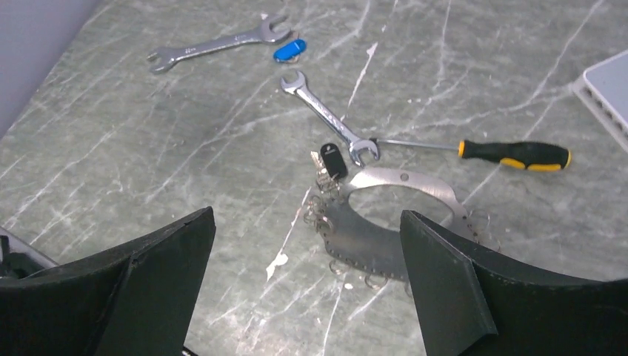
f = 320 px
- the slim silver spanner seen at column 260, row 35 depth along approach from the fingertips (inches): 14.6
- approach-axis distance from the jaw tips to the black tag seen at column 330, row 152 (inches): 7.4
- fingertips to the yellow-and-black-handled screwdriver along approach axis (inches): 5.5
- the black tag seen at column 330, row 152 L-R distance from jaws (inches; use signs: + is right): 0.7
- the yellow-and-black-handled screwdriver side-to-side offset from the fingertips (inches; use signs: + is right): 8.4
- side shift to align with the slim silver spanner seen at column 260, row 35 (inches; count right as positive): -3.2
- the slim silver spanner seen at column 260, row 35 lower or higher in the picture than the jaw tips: higher
